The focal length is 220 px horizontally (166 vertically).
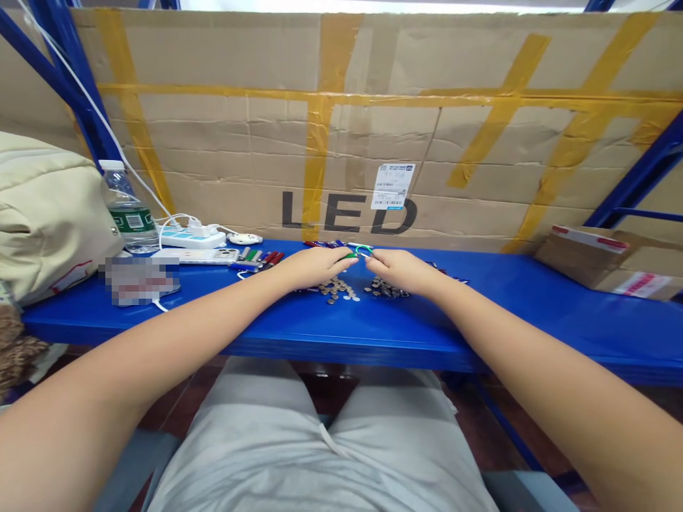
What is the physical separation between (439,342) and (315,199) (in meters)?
0.44

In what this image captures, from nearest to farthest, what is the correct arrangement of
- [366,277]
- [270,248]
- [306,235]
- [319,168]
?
[366,277] → [319,168] → [270,248] → [306,235]

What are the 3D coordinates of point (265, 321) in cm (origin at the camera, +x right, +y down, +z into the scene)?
(-9.7, 11.0, 27.3)

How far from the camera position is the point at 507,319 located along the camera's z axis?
0.27 metres

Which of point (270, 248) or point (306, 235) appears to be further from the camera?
point (306, 235)

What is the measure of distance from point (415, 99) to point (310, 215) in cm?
34.7

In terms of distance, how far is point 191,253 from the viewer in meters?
0.40

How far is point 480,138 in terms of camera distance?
0.48 m

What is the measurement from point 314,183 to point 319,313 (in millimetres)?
390

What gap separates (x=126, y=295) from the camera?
28.5 centimetres

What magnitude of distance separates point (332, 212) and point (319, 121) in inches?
9.39

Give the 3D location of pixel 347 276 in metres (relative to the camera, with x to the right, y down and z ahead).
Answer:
(0.009, 0.049, 0.404)

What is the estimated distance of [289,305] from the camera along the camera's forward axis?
30.5 centimetres

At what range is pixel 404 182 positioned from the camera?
1.738 ft

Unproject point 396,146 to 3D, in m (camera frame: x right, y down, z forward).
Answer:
(0.109, -0.296, 0.484)

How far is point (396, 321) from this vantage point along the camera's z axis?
1.103ft

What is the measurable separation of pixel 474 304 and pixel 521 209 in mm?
475

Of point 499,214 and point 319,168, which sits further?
point 499,214

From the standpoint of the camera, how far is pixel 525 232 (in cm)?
64.6

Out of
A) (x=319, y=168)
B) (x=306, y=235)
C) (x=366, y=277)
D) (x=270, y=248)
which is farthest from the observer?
(x=306, y=235)

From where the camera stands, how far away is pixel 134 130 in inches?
16.04

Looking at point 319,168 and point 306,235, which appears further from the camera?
point 306,235

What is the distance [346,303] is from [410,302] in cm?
10.8
